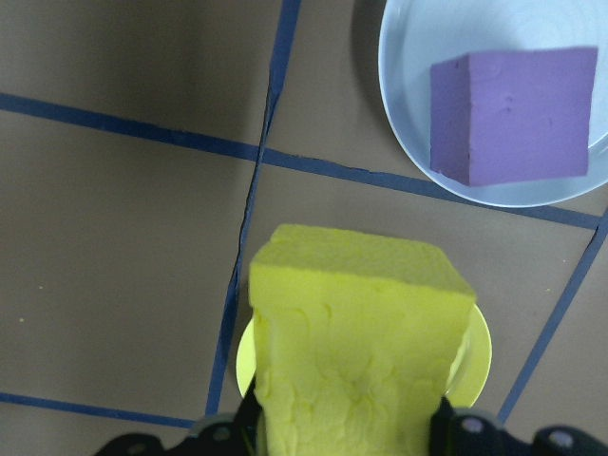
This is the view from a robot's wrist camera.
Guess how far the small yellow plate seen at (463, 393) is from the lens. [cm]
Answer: 33.4 cm.
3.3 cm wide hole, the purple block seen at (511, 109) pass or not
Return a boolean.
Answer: False
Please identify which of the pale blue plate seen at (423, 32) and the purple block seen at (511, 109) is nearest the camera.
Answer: The purple block.
